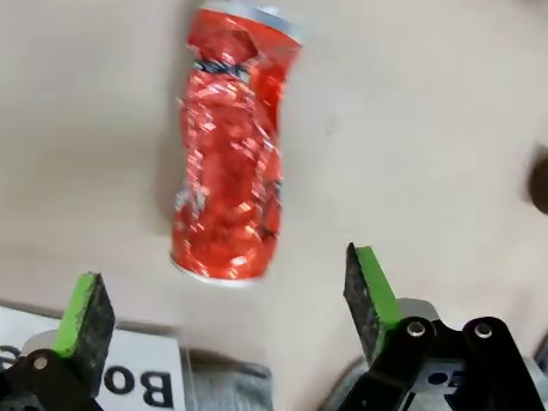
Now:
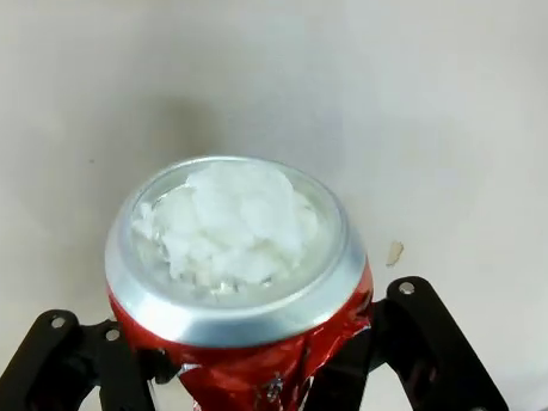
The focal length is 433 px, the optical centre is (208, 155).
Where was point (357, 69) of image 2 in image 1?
out of view
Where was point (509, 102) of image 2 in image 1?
[421, 37]
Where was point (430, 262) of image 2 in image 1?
[357, 143]
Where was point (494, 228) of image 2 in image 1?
[405, 130]
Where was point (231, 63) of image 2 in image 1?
out of view
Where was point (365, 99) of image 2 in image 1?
[324, 8]
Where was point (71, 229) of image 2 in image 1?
[101, 60]
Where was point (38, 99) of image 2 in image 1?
out of view
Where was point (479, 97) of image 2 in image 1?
[400, 28]
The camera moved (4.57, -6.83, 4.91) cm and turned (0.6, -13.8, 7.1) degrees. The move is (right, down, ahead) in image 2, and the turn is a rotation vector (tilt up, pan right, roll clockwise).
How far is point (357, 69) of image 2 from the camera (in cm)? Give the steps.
Same point in image 1: out of view, so can't triangulate
Estimated depth ≈ 15.2 cm
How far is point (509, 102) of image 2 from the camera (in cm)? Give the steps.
Same point in image 1: (421, 37)
Lens distortion: too large to triangulate
Estimated depth ≈ 16.0 cm
